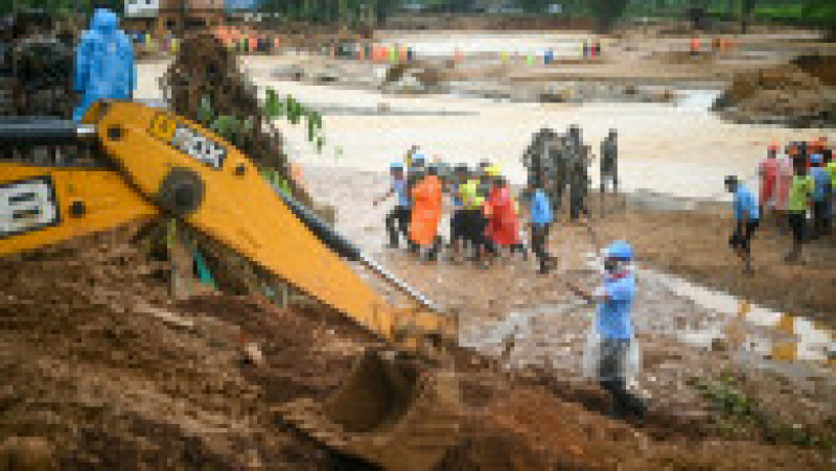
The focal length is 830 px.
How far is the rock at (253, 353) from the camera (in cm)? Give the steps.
Edges: (253, 342), (253, 365)
Real span: about 11.2 cm
Span in the image = 365 - 342 = 23 px
Distance from the camera = focal length * real span / span in the image = 830 * 11.2 / 23 = 404.2 cm
